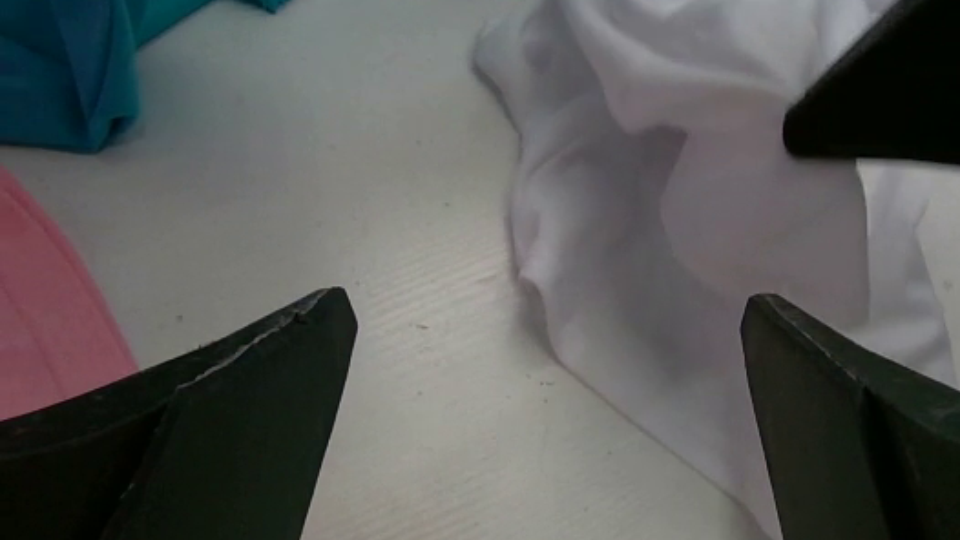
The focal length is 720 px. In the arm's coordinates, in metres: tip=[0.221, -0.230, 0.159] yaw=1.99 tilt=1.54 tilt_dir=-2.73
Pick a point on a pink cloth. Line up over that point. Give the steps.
Pink cloth: pixel (62, 343)
Spot straight below the gripper: (468, 507)
Gap right in the image: about -0.156 m
Gap up in the image: about 0.045 m
Image right, in the arm's axes = (cos(yaw), sin(yaw)) = (cos(1.99), sin(1.99)) = (-0.407, 0.913)
Image up, in the arm's axes = (-sin(yaw), cos(yaw)) = (-0.913, -0.407)
Move = gap right * image right + gap up * image up = -0.156 * (-0.407, 0.913) + 0.045 * (-0.913, -0.407) = (0.022, -0.161) m
Target = tip + move = (0.221, -0.230) + (0.022, -0.161) = (0.243, -0.391) m
Length of the move = sqrt(0.022^2 + (-0.161)^2) = 0.162 m
Lined up before moving (within 0.02 m)? 0.162 >= 0.02, so no
